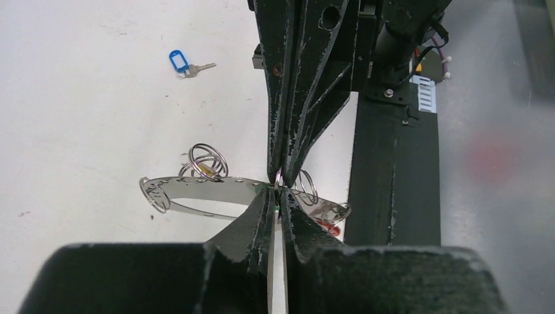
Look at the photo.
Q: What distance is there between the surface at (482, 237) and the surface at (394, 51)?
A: 29.8 cm
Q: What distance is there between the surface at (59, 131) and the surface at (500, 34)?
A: 78.1 cm
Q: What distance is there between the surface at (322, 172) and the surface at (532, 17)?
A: 56.7 cm
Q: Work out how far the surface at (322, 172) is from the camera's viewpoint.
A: 40.4 cm
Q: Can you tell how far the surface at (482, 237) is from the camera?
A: 37.8 cm
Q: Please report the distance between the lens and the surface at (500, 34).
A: 54.1 cm
